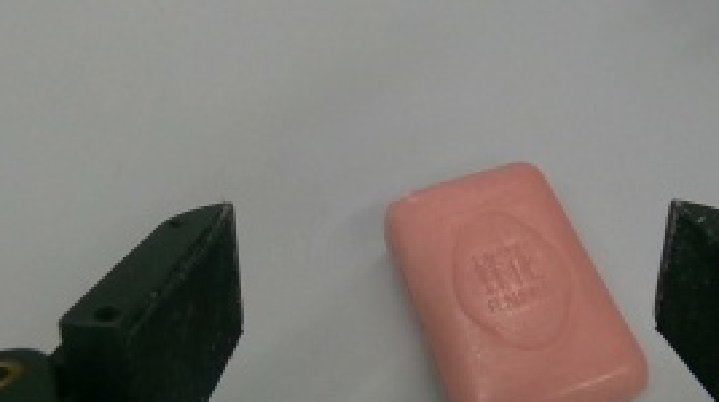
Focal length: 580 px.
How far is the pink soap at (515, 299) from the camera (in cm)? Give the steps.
Physical size ≈ 5.1 cm
Opposite edges: (425, 333), (593, 270)
Size in pixels = √((593 - 425)² + (333 - 270)²) = 179 px
Distance from the camera = focal length · physical size / size in pixels = 580 · 5.1 / 179 = 16.5 cm
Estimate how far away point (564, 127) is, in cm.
22.5
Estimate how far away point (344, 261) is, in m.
0.198
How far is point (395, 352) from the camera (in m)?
0.181
